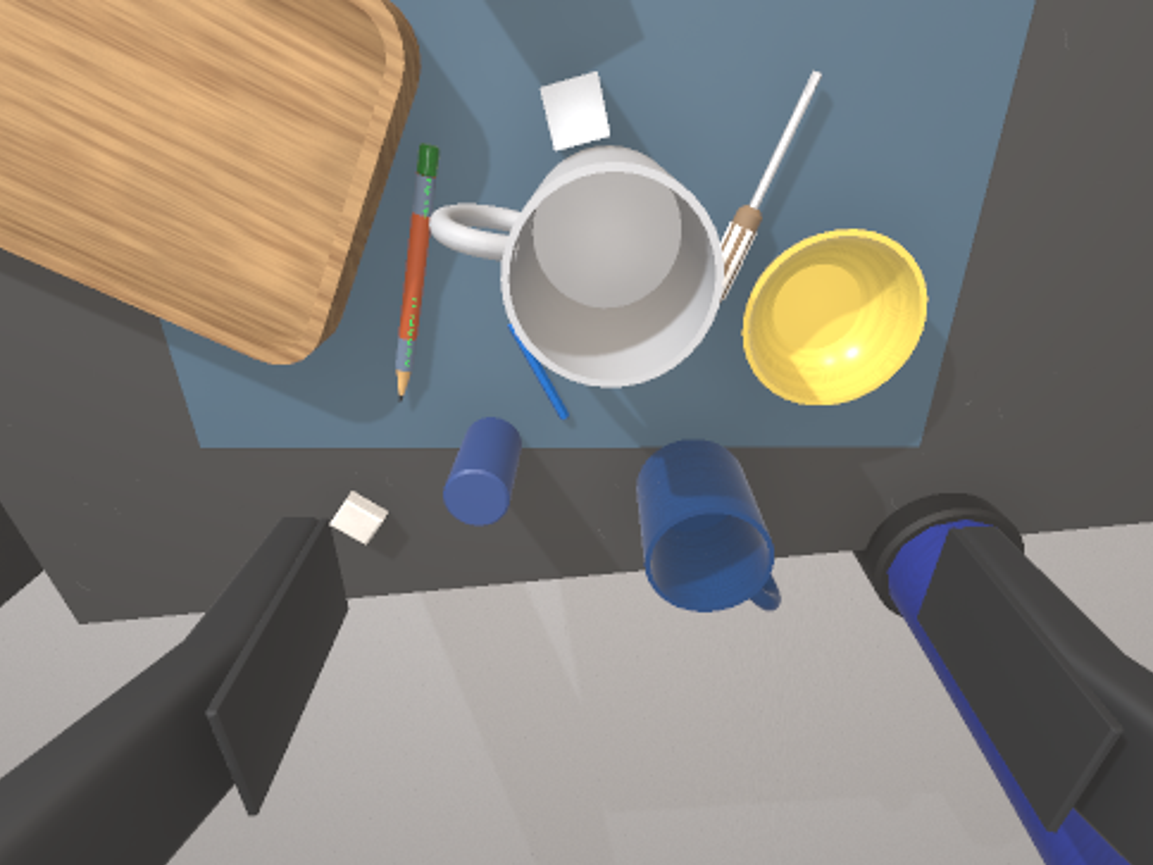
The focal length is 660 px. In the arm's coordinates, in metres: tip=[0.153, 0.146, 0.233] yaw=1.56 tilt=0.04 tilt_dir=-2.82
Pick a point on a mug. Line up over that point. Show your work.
Mug: pixel (601, 265)
Spot straight below the gripper: (607, 267)
Gap right in the picture ≈ -0.004 m
Gap up in the picture ≈ 0.001 m
Picture right, in the arm's axes = (cos(yaw), sin(yaw)) = (cos(1.56), sin(1.56)) = (0.011, 1.000)
Picture up, in the arm's axes = (-sin(yaw), cos(yaw)) = (-1.000, 0.011)
Move = gap right × picture right + gap up × picture up = -0.004 × (0.011, 1.000) + 0.001 × (-1.000, 0.011) = (-0.001, -0.004) m
Target = tip + move = (0.153, 0.146) + (-0.001, -0.004) = (0.152, 0.142) m
Length of the move = √((-0.001)² + (-0.004)²) = 0.004 m
Lined up before moving (within 0.02 m)? 0.004 < 0.02, so yes
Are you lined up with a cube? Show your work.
Cube: pixel (575, 110)
Spot straight below the gripper: (607, 267)
Gap right in the picture ≈ -0.018 m
Gap up in the picture ≈ 0.073 m
Picture right, in the arm's axes = (cos(yaw), sin(yaw)) = (cos(1.56), sin(1.56)) = (0.011, 1.000)
Picture up, in the arm's axes = (-sin(yaw), cos(yaw)) = (-1.000, 0.011)
Move = gap right × picture right + gap up × picture up = -0.018 × (0.011, 1.000) + 0.073 × (-1.000, 0.011) = (-0.073, -0.017) m
Target = tip + move = (0.153, 0.146) + (-0.073, -0.017) = (0.080, 0.129) m
Length of the move = √((-0.073)² + (-0.017)²) = 0.075 m
Lined up (within 0.02 m)? 0.075 ≥ 0.02, so no
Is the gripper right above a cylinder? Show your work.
Cylinder: pixel (484, 473)
Spot straight below the gripper: (607, 267)
Gap right in the picture ≈ -0.061 m
Gap up in the picture ≈ -0.091 m
Picture right, in the arm's axes = (cos(yaw), sin(yaw)) = (cos(1.56), sin(1.56)) = (0.011, 1.000)
Picture up, in the arm's axes = (-sin(yaw), cos(yaw)) = (-1.000, 0.011)
Move = gap right × picture right + gap up × picture up = -0.061 × (0.011, 1.000) + (-0.091) × (-1.000, 0.011) = (0.090, -0.062) m
Target = tip + move = (0.153, 0.146) + (0.090, -0.062) = (0.243, 0.084) m
Length of the move = √(0.090² + (-0.062)²) = 0.109 m
Lined up (within 0.02 m)? 0.109 ≥ 0.02, so no
